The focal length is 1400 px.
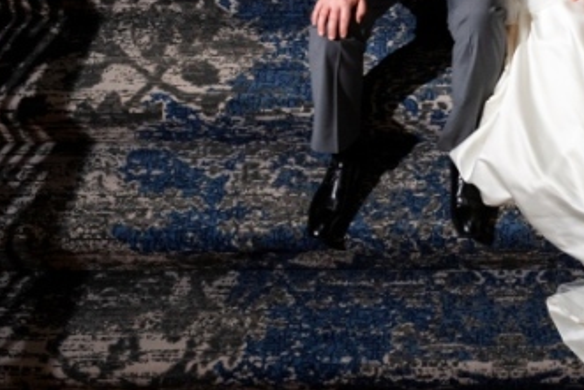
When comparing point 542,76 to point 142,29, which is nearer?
point 542,76

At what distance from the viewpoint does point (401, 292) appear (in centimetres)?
375

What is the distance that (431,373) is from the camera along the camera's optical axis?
3573mm

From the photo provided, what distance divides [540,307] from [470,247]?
0.79 feet

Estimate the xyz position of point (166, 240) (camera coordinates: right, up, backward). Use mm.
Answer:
(-333, -121, -3778)

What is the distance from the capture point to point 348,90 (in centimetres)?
359

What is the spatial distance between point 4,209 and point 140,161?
391mm

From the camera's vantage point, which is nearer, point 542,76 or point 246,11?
point 542,76

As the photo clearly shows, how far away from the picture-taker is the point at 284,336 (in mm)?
3669

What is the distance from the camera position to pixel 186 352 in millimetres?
3667

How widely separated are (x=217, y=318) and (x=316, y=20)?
841 mm

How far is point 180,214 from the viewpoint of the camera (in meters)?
3.81

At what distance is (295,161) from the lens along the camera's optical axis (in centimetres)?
392

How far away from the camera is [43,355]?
3.70 metres

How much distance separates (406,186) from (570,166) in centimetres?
58

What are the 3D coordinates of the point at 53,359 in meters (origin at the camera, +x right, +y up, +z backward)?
(-0.61, -0.42, -3.69)

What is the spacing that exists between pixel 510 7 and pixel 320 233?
775 millimetres

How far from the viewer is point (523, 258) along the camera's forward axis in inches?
147

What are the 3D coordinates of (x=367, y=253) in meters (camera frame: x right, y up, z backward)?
(0.20, -0.16, -3.75)

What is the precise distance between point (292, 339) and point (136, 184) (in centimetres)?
64

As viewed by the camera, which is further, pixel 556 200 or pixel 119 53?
pixel 119 53
